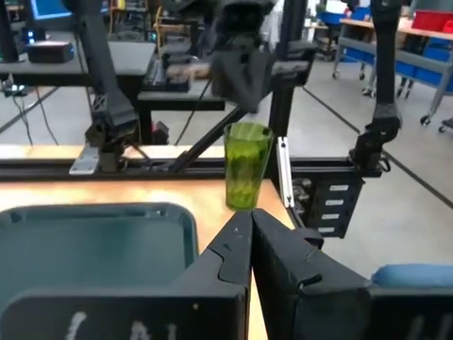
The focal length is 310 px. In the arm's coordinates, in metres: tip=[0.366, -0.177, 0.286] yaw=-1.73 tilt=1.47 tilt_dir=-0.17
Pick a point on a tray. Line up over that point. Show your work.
Tray: pixel (97, 247)
Spot straight below the gripper: below the image
Offset right in the image ~ -0.193 m
Offset up in the image ~ 0.298 m
Image right, in the arm's axes = (cos(yaw), sin(yaw)) = (cos(-1.73), sin(-1.73)) = (-0.159, -0.987)
Image up, in the arm's axes = (-sin(yaw), cos(yaw)) = (0.987, -0.159)
Move = offset right * image right + offset up * image up = -0.193 * (-0.159, -0.987) + 0.298 * (0.987, -0.159) = (0.325, 0.143) m
Goal = tip + move = (0.366, -0.177) + (0.325, 0.143) = (0.691, -0.034) m
Distance to move = sqrt(0.325**2 + 0.143**2) = 0.355 m
Lined up to begin with (within 0.02 m)? 0.355 >= 0.02, so no
